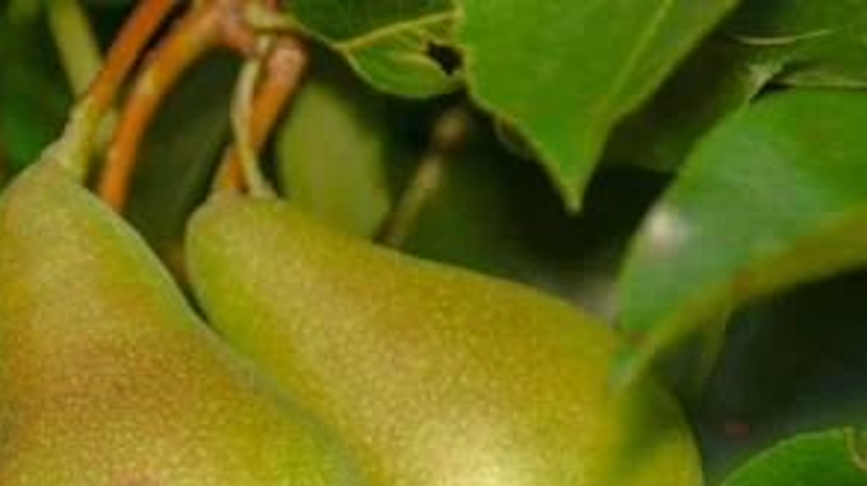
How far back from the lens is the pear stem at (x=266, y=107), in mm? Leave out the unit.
495
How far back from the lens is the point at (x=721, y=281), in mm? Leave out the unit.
362
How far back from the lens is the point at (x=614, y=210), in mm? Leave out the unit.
494
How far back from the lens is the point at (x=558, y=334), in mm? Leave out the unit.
447
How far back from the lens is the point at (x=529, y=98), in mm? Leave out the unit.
412
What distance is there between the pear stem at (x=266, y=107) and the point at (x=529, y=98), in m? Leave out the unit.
0.089
